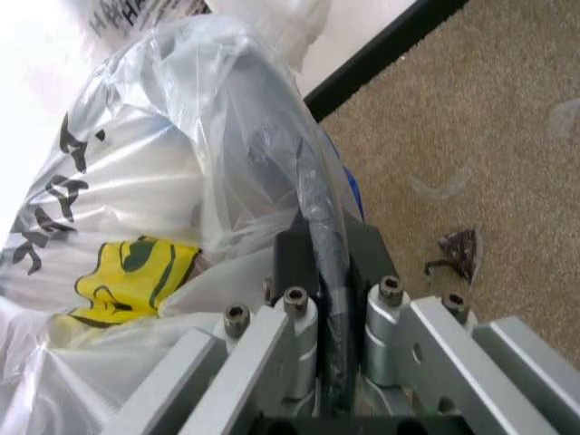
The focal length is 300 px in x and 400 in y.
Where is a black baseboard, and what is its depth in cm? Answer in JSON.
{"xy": [373, 59], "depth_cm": 44.3}
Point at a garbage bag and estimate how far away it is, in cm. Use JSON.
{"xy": [184, 106], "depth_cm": 13.3}
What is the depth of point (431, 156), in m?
0.392
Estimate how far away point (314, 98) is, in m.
0.482
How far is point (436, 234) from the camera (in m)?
0.368
